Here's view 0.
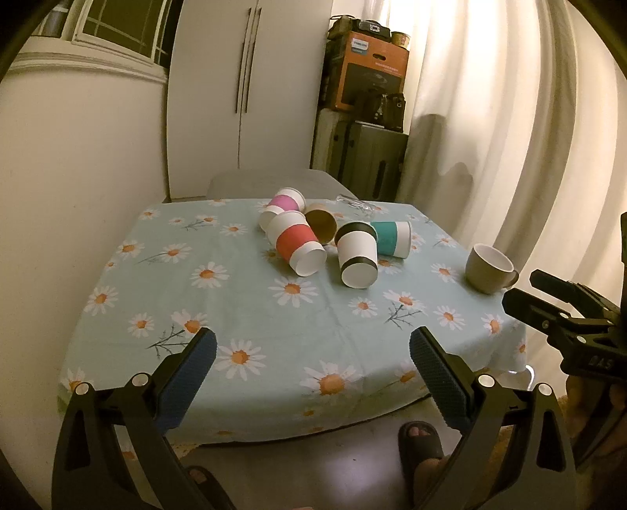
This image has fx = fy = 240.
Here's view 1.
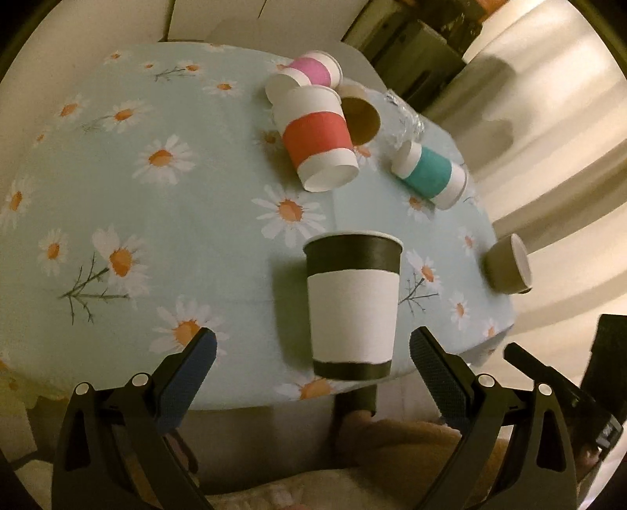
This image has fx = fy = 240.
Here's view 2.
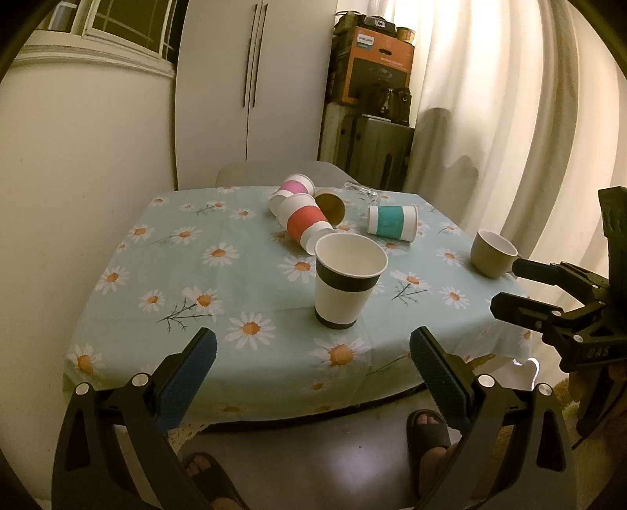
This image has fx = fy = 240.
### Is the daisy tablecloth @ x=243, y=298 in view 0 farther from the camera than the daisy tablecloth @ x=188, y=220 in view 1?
yes

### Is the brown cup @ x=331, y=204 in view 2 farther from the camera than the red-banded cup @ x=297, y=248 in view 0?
yes

